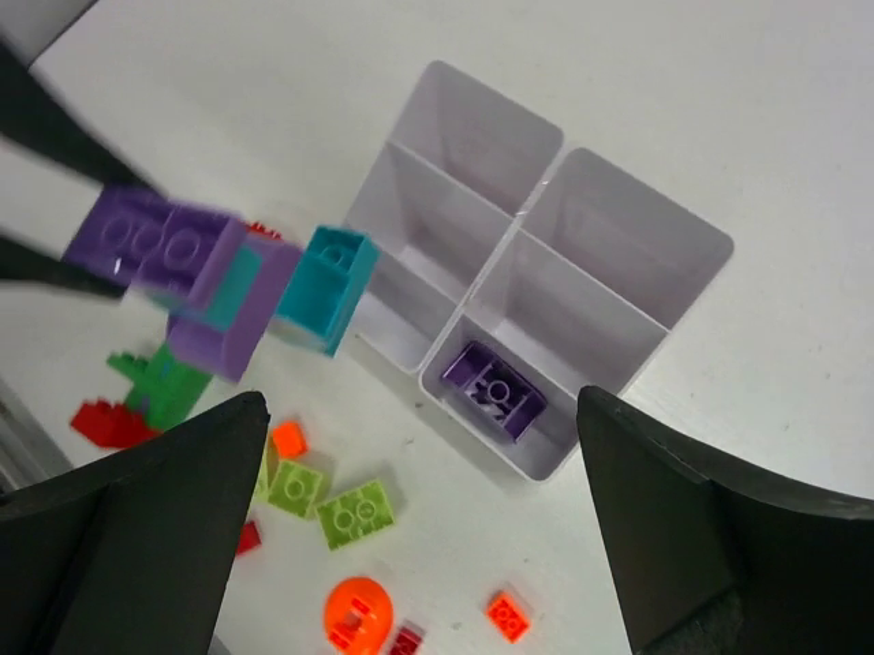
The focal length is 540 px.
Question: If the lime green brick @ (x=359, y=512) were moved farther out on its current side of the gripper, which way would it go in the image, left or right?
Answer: Left

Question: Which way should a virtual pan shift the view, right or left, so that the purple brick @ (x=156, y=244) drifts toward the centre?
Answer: Left

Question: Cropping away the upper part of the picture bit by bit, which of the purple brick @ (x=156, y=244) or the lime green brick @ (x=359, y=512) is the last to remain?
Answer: The lime green brick

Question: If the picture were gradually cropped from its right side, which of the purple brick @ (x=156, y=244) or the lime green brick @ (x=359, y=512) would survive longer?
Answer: The purple brick

